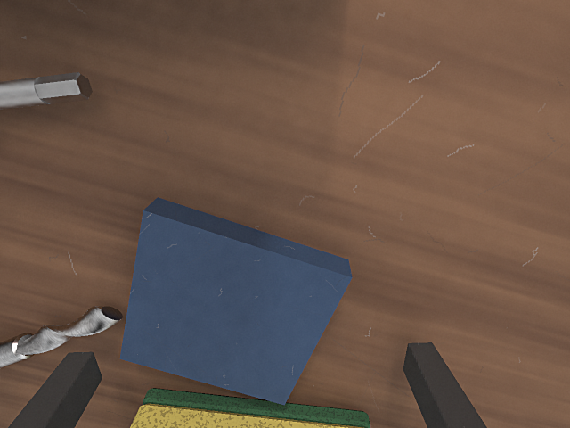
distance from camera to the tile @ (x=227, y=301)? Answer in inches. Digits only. 3.9
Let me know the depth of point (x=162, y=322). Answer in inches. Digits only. 4.1
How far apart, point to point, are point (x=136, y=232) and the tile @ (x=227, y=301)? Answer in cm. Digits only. 3.6
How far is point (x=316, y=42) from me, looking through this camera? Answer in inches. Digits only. 3.0
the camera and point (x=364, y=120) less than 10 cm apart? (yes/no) Yes.
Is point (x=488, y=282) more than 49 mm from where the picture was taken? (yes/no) Yes.
